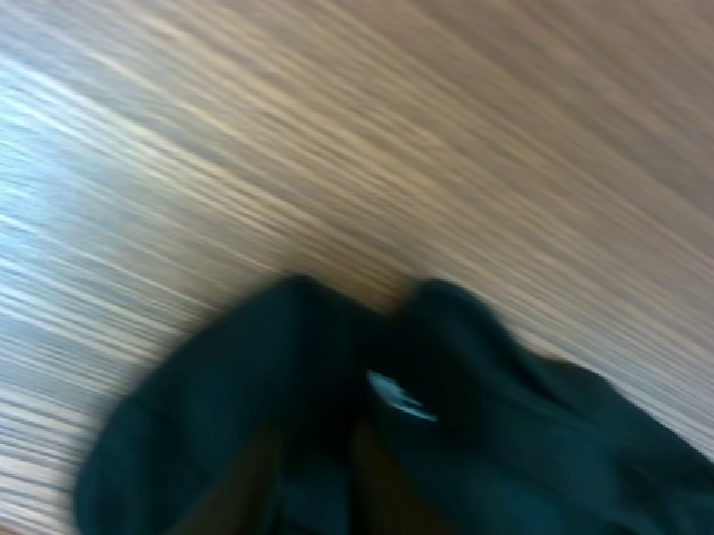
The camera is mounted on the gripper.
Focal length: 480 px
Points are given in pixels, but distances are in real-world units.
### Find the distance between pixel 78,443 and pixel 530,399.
13.0 centimetres.

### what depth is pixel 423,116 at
14.7 centimetres.

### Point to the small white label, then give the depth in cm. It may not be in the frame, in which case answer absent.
397,393, 14.1 centimetres

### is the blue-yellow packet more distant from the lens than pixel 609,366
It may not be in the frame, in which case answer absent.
absent

